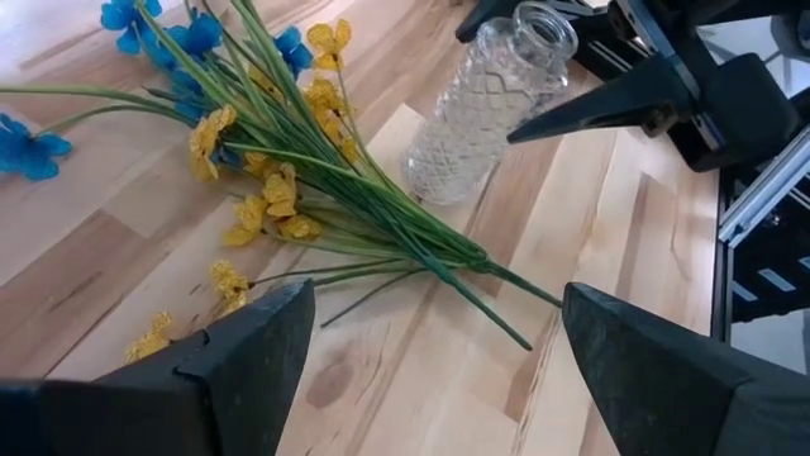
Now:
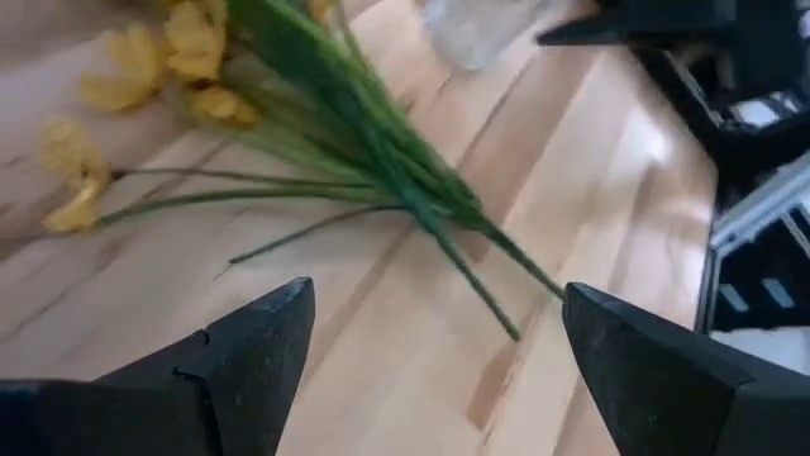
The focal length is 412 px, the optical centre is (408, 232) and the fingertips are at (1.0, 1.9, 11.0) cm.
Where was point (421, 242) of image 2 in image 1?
[447, 289]
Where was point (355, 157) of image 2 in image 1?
[388, 241]
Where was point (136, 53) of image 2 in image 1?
[251, 212]
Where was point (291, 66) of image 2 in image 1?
[338, 194]
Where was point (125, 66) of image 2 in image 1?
[246, 220]
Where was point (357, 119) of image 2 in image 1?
[384, 217]
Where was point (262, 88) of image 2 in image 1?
[321, 209]
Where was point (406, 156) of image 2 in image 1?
[423, 232]
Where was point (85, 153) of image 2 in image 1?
[238, 281]
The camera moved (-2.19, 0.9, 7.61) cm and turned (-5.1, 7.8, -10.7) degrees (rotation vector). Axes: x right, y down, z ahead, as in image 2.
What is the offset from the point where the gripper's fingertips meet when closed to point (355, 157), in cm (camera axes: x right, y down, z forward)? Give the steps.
Match in image 1: (388, 241)
Lens distortion: small
Corrected for the turn = (388, 241) rotated by (5.1, -7.8, 10.7) degrees = (333, 195)
Parallax in y = 195 - 157 = 38 px
Pixels from centre = 195 - 232 = -37 px
Depth = (focal length · move down - pixels from centre · move ahead) / parallax = (412 · 0.9 - (-37) · 7.61) / 38 = (370.8 - (-281.57)) / 38 = 652.37 / 38 = 17.2 cm
Right of the camera = (x - centre x) · depth / focal length = (355 - 408) · 17.2 / 412 = -2.2 cm
Down from the camera = (y - centre y) · depth / focal length = (157 - 232) · 17.2 / 412 = -3.1 cm
Offset = (right, down, depth) - fingertips = (-2.2, -3.1, 17.2) - (1.0, 1.9, 11.0) = (-3.2, -5.0, 6.2) cm
Would closing now pinch that exact spot? no
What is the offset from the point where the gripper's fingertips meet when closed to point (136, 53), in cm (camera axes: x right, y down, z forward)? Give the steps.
Match in image 1: (251, 212)
Lens distortion: small
Corrected for the turn = (251, 212) rotated by (5.1, -7.8, 10.7) degrees = (191, 136)
Parallax in y = 136 - 53 = 83 px
Pixels from centre = 136 - 232 = -96 px
Depth = (focal length · move down - pixels from centre · move ahead) / parallax = (412 · 0.9 - (-96) · 7.61) / 83 = (370.8 - (-730.56)) / 83 = 1101.36 / 83 = 13.3 cm
Right of the camera = (x - centre x) · depth / focal length = (136 - 408) · 13.3 / 412 = -8.8 cm
Down from the camera = (y - centre y) · depth / focal length = (53 - 232) · 13.3 / 412 = -5.8 cm
Offset = (right, down, depth) - fingertips = (-8.8, -5.8, 13.3) - (1.0, 1.9, 11.0) = (-9.8, -7.7, 2.3) cm
Would closing now pinch that exact spot? no
